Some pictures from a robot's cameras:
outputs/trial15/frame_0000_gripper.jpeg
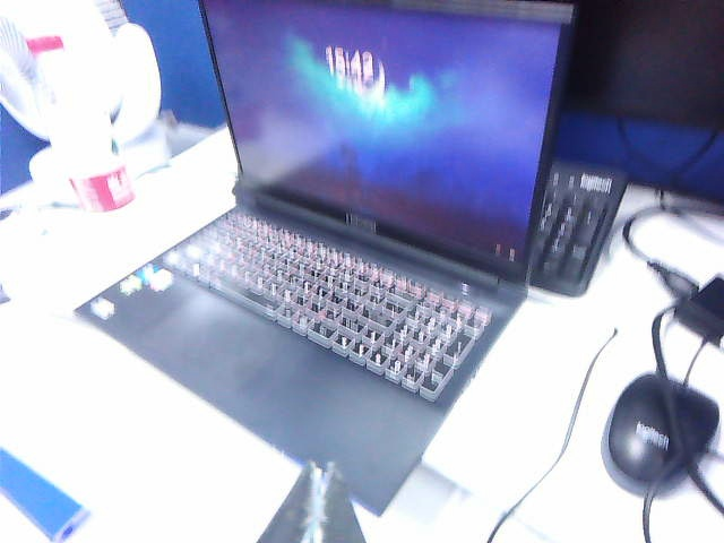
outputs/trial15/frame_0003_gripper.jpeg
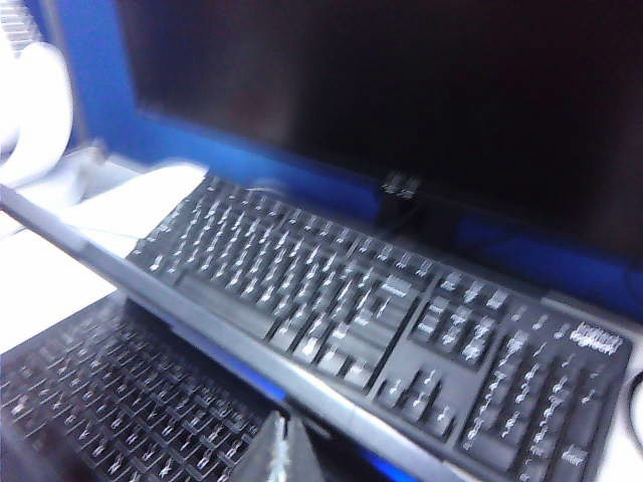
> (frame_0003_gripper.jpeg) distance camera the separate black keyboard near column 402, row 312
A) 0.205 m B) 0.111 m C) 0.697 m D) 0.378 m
D)
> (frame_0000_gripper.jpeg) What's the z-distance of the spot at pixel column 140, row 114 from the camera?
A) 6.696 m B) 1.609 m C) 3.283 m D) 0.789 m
D)
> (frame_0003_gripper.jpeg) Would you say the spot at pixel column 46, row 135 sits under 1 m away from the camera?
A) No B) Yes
B)
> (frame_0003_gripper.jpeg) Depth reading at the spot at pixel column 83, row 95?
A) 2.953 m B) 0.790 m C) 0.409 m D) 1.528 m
B)
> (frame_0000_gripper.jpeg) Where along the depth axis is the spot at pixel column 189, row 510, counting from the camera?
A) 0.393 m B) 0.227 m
A)
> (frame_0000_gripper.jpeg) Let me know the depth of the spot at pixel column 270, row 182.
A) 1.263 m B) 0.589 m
B)
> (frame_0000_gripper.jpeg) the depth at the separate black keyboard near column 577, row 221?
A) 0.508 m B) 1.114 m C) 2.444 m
A)
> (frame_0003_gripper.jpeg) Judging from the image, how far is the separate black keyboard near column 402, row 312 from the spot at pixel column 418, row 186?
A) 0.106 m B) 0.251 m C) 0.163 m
A)
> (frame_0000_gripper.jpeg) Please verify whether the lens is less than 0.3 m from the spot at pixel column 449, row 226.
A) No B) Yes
A)
